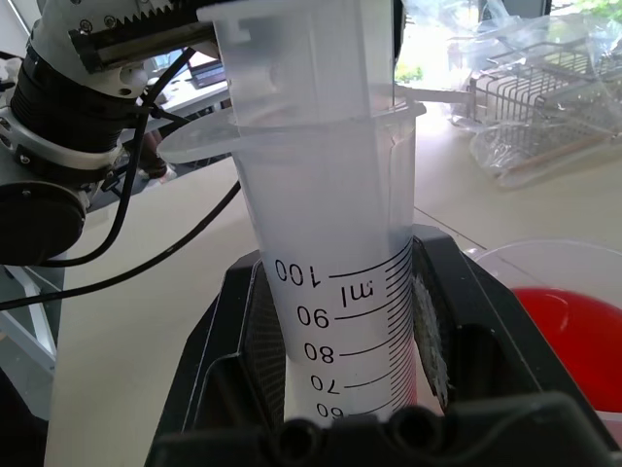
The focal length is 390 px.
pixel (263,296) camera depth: 8 centimetres
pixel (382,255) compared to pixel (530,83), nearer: Pixel (382,255)
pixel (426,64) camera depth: 56 centimetres
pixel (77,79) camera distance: 19 centimetres
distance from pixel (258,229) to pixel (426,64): 58 centimetres
